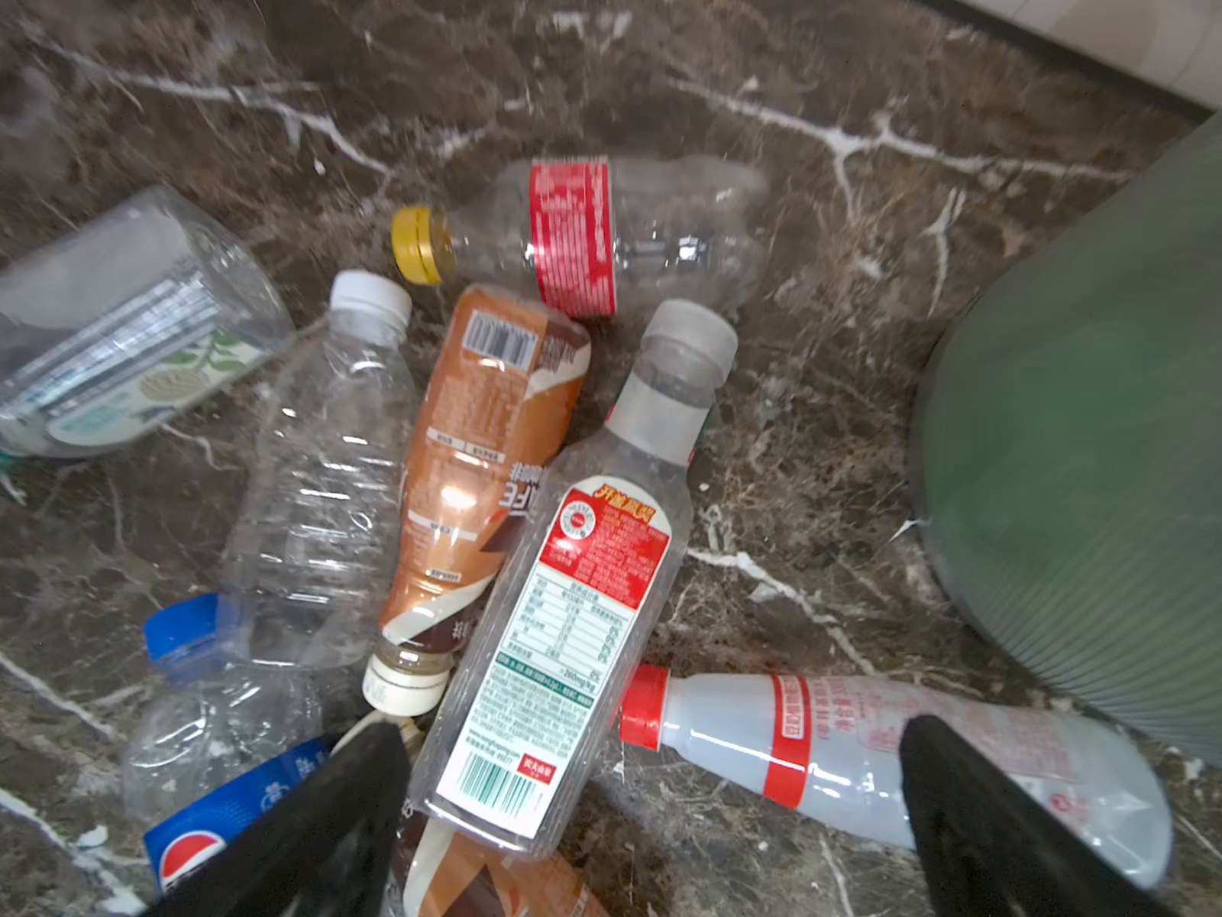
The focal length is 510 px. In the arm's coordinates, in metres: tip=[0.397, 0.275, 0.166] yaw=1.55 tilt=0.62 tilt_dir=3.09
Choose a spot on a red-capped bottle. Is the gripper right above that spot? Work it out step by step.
Red-capped bottle: at (873, 746)
Where the gripper would land: (642, 641)
Offset right in the picture ≈ 0.088 m
Offset up in the picture ≈ -0.038 m
Picture right, in the arm's axes = (cos(yaw), sin(yaw)) = (cos(1.55), sin(1.55)) = (0.021, 1.000)
Picture up, in the arm's axes = (-sin(yaw), cos(yaw)) = (-1.000, 0.021)
Move = offset right × picture right + offset up × picture up = 0.088 × (0.021, 1.000) + (-0.038) × (-1.000, 0.021) = (0.040, 0.087) m
New position = tip + move = (0.397, 0.275) + (0.040, 0.087) = (0.437, 0.362) m
Length of the move = √(0.040² + 0.087²) = 0.096 m
Lined up (within 0.02 m)? 0.096 ≥ 0.02, so no
